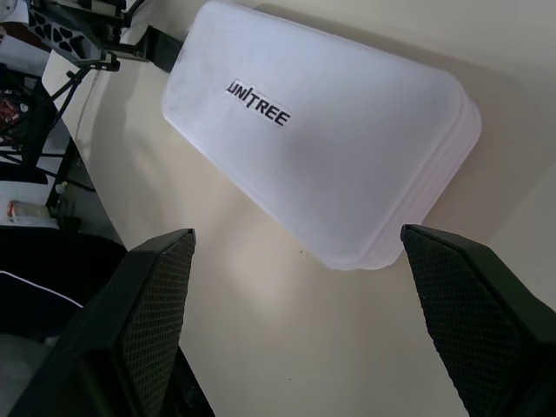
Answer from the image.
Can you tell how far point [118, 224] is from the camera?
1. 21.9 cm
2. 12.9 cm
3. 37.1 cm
3
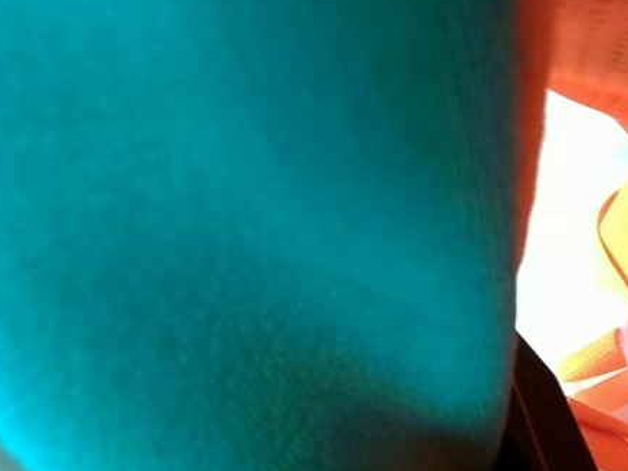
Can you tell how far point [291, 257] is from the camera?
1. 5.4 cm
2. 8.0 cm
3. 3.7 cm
1
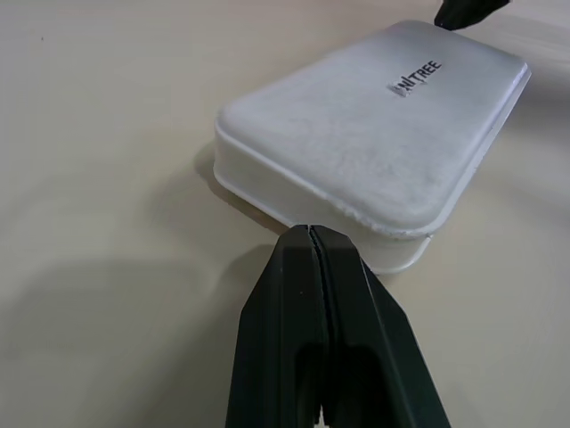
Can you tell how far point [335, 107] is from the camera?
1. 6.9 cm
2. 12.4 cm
2
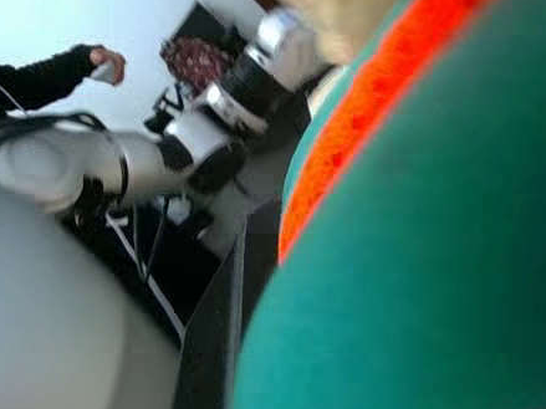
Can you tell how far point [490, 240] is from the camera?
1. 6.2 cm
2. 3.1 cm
1
